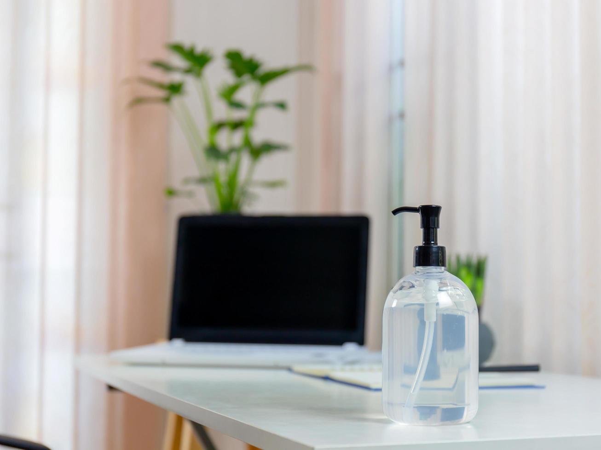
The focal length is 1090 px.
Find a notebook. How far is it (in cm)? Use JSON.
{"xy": [374, 377], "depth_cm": 131.5}
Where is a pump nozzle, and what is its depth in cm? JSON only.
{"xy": [428, 236], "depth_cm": 105.9}
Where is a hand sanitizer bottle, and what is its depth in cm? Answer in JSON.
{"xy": [429, 338], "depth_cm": 103.0}
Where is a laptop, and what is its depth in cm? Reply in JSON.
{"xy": [264, 293], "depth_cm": 177.7}
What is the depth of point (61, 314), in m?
2.252
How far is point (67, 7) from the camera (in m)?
2.304
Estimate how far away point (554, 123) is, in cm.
163.5
